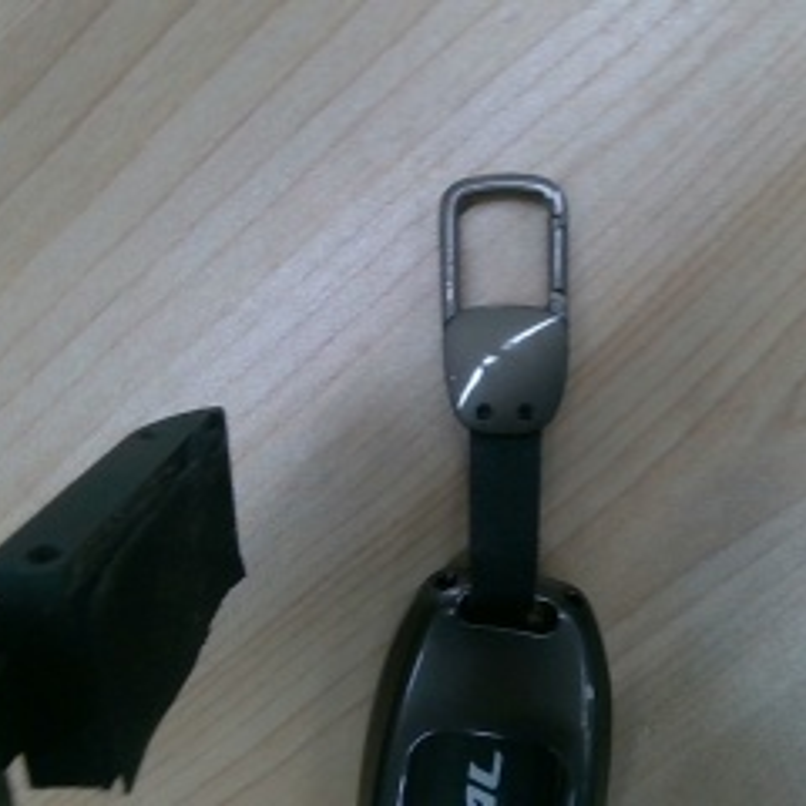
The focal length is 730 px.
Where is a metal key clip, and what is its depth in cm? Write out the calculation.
Pixel: (505, 340)
Endpoints: (503, 176), (503, 431)
Apparent size = 431 − 176 = 255 px
Actual size ≈ 4.3 cm
Depth = focal length × actual size / apparent size = 730 × 4.3 / 255 = 12.3 cm
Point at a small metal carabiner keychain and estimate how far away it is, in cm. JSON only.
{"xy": [491, 700], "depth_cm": 11.8}
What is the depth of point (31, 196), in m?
0.129
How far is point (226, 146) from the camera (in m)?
0.127
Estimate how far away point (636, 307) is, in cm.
12.6
